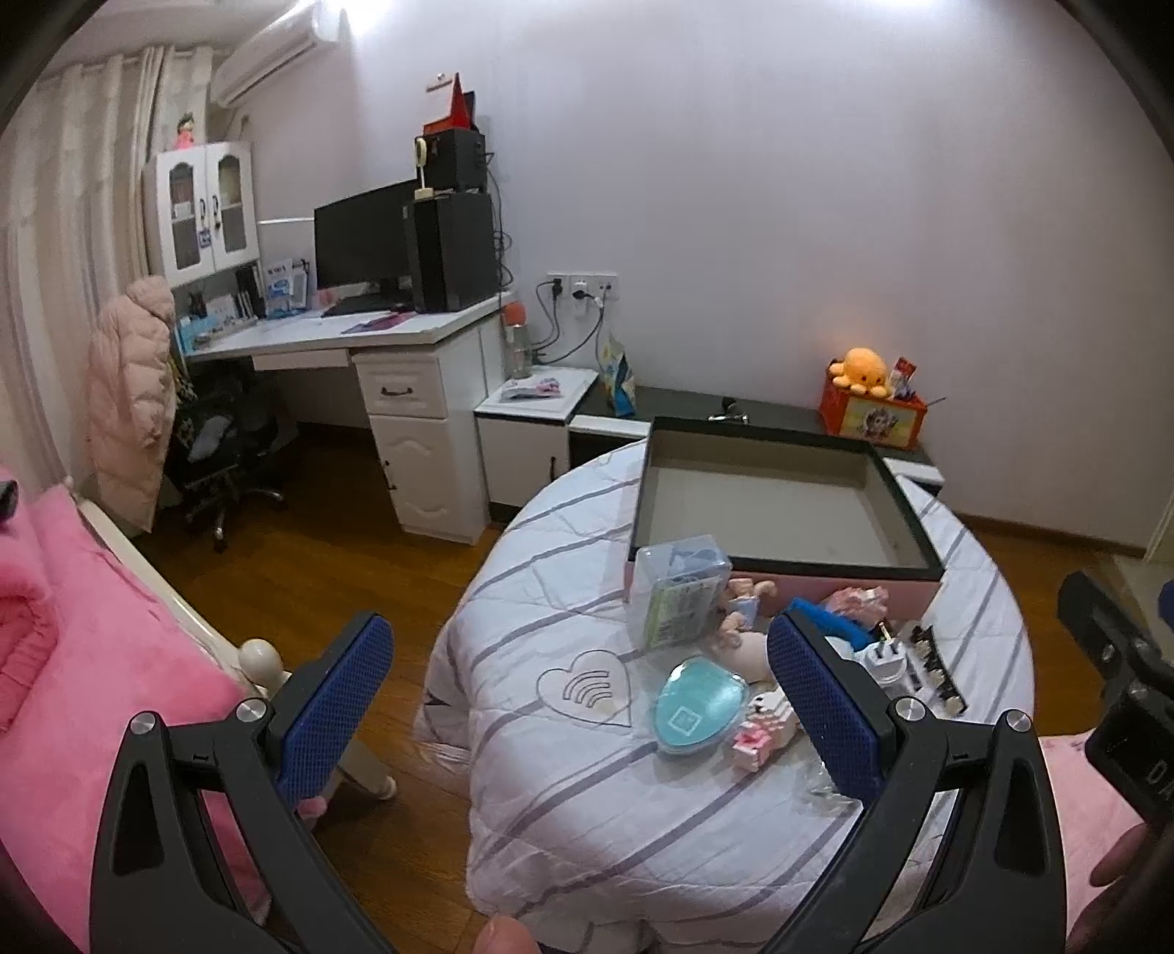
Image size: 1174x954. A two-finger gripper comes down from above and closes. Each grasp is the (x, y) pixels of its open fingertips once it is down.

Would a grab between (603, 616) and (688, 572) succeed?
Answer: No

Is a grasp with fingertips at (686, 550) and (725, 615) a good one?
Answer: Yes

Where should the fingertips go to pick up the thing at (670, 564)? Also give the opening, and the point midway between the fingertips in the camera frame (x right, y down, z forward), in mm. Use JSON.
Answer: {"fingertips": [[616, 578], [741, 586]], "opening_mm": 89, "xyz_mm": [71, 69, 302]}

